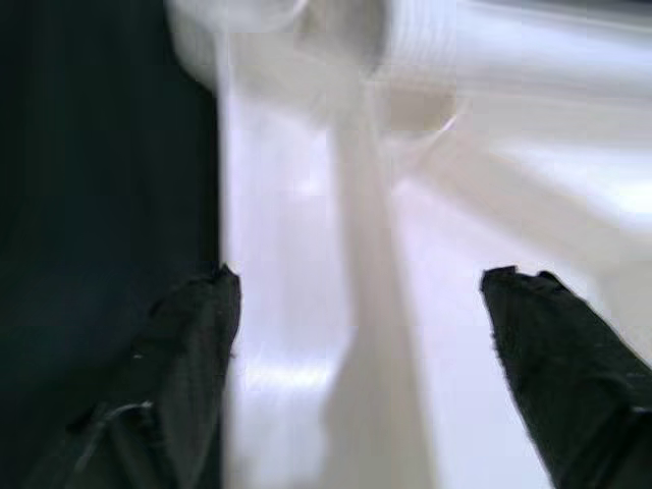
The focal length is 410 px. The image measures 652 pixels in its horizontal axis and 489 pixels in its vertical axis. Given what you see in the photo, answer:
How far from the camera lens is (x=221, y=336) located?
90 mm

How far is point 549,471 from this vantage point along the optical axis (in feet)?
0.26

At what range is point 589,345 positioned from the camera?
0.07 m

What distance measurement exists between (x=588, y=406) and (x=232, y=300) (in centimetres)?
7.3

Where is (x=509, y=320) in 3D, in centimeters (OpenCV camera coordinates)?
(4.1, 1.8, 9.2)

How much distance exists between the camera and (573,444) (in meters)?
0.07

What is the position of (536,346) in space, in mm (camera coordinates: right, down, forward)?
(41, 21, 80)

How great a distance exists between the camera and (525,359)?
8.4 centimetres

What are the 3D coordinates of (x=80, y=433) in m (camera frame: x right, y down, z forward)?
(-0.033, 0.026, 0.056)

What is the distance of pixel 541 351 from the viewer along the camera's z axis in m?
0.08

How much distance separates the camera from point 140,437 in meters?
0.06

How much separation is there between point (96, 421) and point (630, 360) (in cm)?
8.1

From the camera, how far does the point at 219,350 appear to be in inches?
3.49

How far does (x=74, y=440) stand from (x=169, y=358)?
0.02 m

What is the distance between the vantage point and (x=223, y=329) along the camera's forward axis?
92mm
